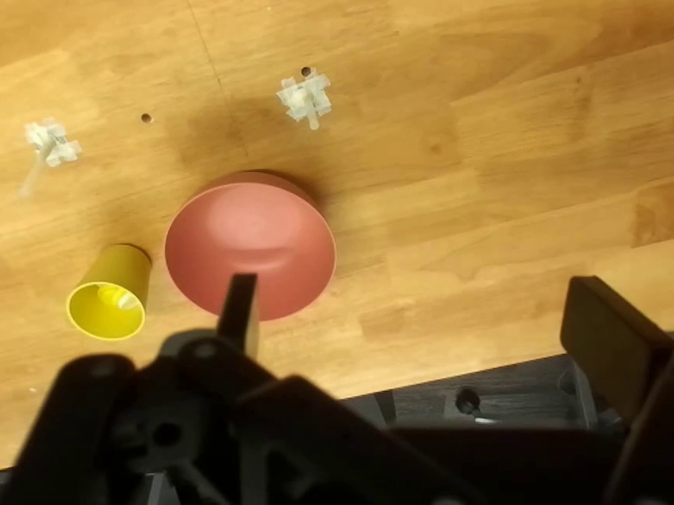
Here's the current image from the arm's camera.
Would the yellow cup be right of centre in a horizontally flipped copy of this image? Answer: Yes.
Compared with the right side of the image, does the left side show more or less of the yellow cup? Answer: More.
